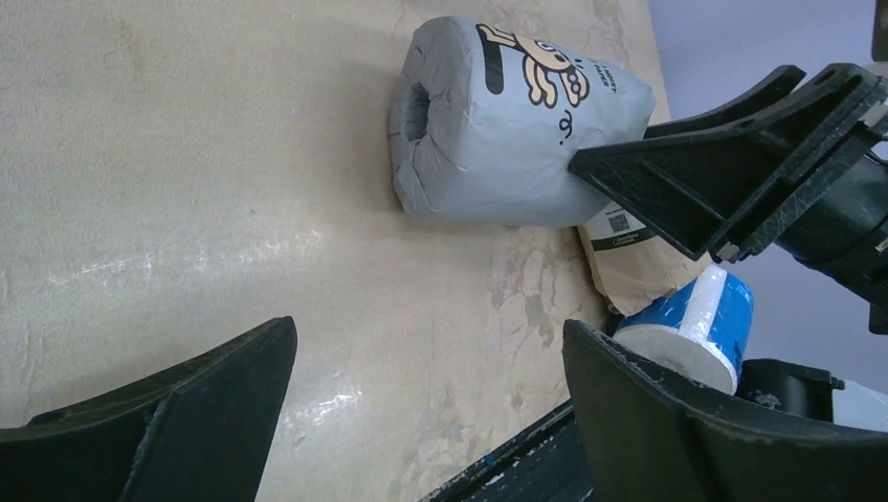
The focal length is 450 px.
> Moving the blue printed roll at 689,332 which way, left or right, would make it less off-centre in the picture?
Left
> Counting everything to the gripper's right as seen by the camera, is the blue printed roll at 689,332 one of the things counted?
Yes
